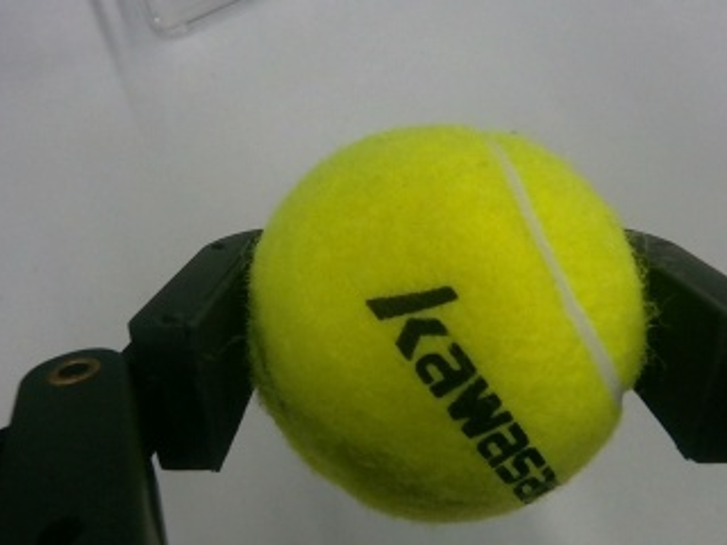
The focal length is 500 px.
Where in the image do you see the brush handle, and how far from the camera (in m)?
I don't see any brush handle in this image.
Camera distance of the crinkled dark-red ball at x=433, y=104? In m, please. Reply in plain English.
I don't see the crinkled dark-red ball anywhere in the frame.
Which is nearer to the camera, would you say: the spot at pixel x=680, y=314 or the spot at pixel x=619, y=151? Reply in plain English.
The spot at pixel x=680, y=314, it seems.
